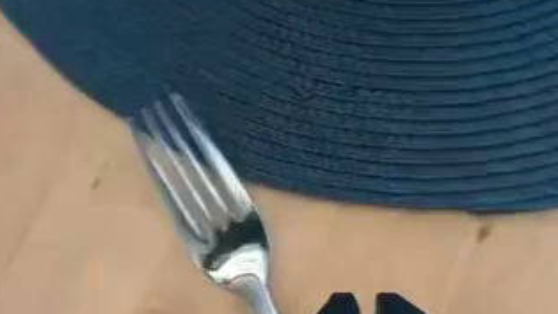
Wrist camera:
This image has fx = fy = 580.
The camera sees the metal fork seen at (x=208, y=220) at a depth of 20.0 centimetres.
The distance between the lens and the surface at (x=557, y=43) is 20.1 centimetres.
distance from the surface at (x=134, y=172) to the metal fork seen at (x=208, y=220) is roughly 3.2 centimetres
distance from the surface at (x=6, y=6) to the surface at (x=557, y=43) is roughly 19.4 centimetres
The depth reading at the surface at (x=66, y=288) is 19.7 centimetres.
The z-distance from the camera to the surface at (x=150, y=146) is 20.5 centimetres.
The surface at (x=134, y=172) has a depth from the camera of 20.5 centimetres.
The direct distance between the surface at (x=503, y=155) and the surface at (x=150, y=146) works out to 12.3 centimetres.
